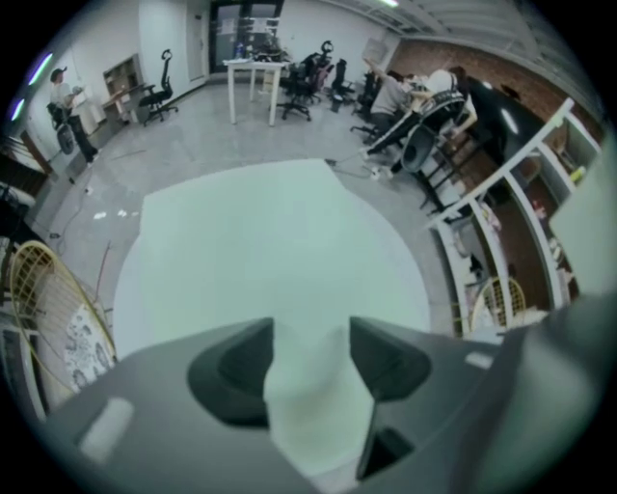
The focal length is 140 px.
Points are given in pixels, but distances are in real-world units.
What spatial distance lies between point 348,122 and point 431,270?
2.745 meters

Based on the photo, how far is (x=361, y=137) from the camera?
6.305 feet

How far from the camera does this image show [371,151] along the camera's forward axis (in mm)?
1435

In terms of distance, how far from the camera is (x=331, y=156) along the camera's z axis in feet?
4.736

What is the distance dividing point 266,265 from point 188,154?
1.724 meters

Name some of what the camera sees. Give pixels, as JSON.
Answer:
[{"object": "board", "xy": [281, 252]}]

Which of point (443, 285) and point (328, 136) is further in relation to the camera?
point (328, 136)

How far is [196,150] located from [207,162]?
0.312m

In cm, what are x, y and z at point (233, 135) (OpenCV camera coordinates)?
(-83.1, -123.1, 125.5)

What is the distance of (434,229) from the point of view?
146.6 centimetres

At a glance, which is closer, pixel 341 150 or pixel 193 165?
pixel 193 165

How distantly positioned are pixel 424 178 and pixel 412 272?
2.523 meters

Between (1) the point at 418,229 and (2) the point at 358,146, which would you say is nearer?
(1) the point at 418,229

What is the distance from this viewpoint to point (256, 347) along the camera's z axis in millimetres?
72

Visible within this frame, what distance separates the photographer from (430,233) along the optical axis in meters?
1.399

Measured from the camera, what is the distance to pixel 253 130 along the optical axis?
4.449ft

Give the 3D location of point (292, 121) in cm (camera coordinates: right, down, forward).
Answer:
(-23.9, -176.4, 164.2)

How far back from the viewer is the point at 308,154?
1354 millimetres
